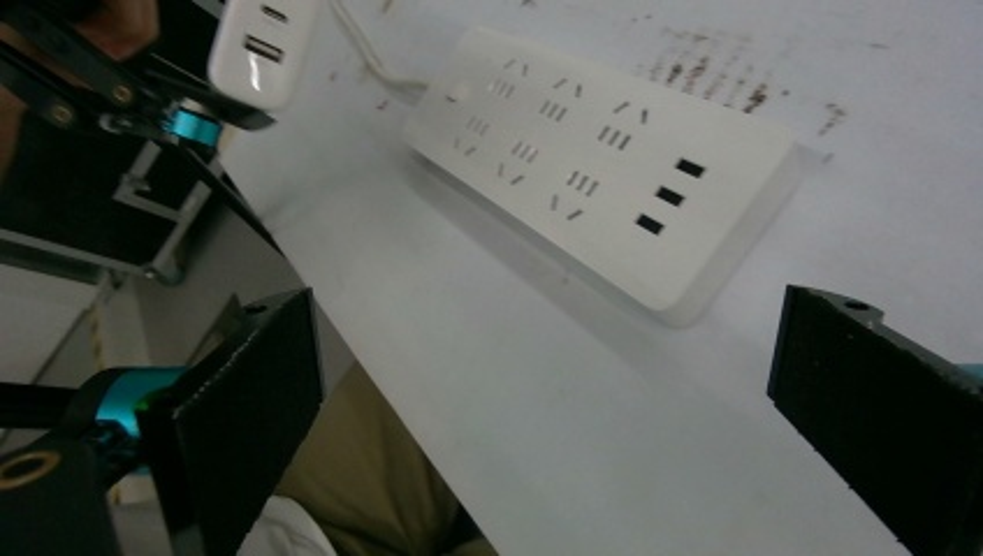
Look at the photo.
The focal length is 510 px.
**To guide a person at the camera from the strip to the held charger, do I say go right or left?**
left

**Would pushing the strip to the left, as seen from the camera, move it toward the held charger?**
yes

